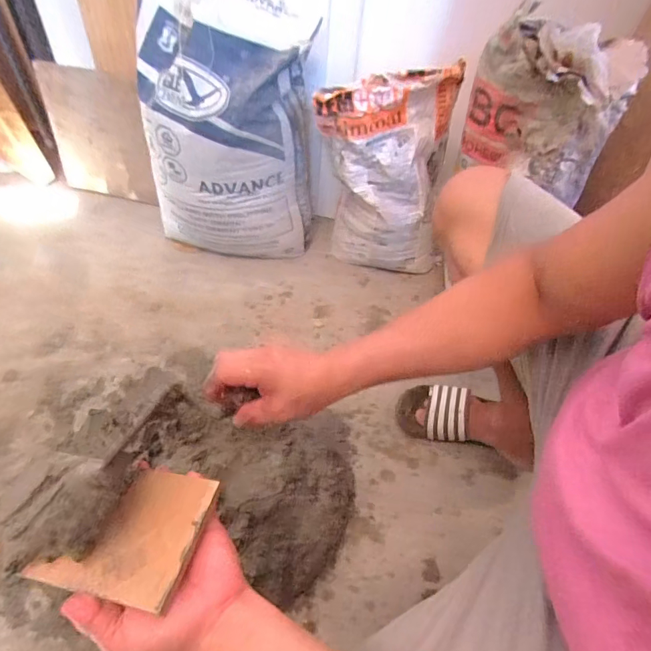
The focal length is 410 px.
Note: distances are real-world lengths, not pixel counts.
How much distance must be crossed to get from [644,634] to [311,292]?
2.675 feet

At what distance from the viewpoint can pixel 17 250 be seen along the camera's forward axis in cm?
102.2

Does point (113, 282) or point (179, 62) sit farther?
point (113, 282)

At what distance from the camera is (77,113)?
3.420 ft

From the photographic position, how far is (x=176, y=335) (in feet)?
2.87

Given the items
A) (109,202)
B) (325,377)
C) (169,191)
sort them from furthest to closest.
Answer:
(109,202), (169,191), (325,377)

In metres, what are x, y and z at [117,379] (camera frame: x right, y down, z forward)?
(-0.407, 0.107, 0.806)

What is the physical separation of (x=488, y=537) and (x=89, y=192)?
1286 millimetres

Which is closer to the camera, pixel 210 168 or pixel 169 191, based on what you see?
pixel 210 168

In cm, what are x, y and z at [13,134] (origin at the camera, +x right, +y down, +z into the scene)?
(-81.5, -49.9, 107.3)

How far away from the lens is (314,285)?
985mm

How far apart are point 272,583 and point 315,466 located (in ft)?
0.57

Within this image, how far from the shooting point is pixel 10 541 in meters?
0.33

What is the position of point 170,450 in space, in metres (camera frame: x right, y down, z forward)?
(-0.269, 0.217, 0.710)

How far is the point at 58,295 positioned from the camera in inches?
36.48

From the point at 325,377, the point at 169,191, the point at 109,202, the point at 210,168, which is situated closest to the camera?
the point at 325,377

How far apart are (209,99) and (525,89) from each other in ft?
1.67

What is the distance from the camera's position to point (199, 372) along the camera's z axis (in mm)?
830

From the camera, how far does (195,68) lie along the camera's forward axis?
69.4 cm

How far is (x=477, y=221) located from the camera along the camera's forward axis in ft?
1.67

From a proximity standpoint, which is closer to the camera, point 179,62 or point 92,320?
point 179,62

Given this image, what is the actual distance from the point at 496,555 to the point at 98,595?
36.4 centimetres

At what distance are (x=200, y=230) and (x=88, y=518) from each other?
0.75m
